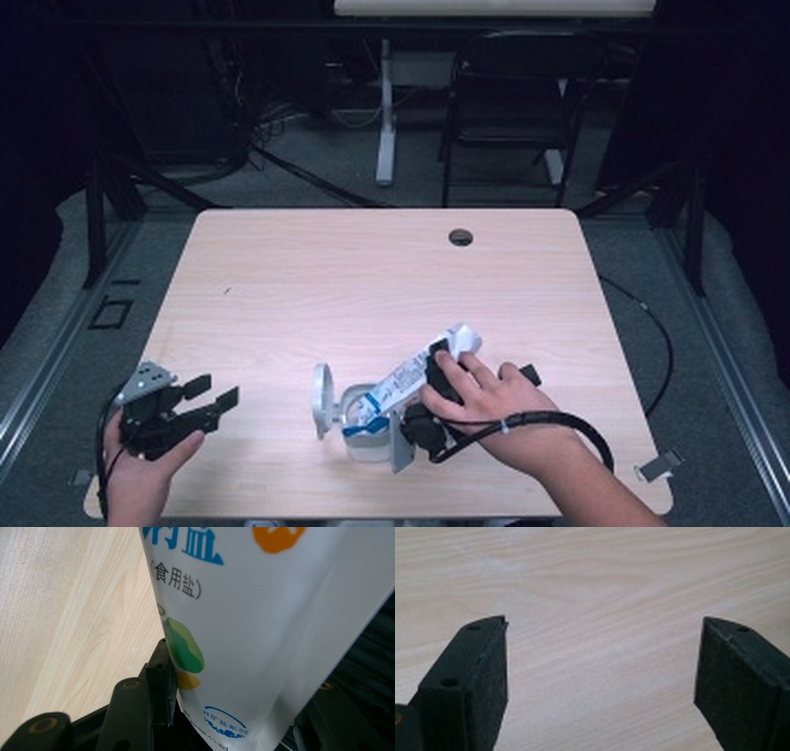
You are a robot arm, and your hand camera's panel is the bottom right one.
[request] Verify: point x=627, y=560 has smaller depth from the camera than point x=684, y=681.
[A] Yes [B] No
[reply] B
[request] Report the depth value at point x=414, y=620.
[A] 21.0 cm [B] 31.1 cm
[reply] A
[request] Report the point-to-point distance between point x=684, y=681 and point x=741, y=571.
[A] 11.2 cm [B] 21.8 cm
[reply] A
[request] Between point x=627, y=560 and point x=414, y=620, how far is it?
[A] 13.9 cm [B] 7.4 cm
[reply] A
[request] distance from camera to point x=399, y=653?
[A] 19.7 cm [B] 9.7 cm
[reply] A
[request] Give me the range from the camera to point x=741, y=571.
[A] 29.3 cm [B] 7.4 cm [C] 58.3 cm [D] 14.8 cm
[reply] A
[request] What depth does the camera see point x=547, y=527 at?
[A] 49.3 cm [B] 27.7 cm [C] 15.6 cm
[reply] B
